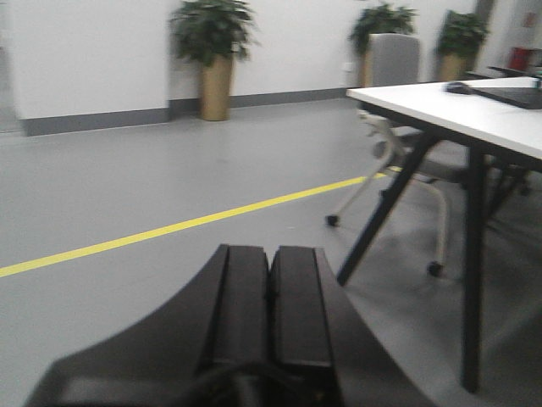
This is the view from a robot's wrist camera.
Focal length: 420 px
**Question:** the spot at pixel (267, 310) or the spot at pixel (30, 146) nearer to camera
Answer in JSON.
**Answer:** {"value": "spot at pixel (267, 310)"}

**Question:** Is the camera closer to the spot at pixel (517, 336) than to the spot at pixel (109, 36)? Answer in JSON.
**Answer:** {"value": true}

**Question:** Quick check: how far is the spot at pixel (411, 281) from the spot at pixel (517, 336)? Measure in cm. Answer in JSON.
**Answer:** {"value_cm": 38}

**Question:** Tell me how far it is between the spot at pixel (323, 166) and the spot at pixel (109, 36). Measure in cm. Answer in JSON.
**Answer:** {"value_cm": 175}

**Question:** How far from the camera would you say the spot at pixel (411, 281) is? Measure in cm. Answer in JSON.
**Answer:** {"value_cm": 166}

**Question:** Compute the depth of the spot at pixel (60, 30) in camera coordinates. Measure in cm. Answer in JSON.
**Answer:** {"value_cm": 288}

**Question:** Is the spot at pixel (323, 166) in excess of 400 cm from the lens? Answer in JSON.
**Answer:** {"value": false}

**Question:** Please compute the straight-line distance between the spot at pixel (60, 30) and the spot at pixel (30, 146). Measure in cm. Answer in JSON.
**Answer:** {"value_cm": 82}

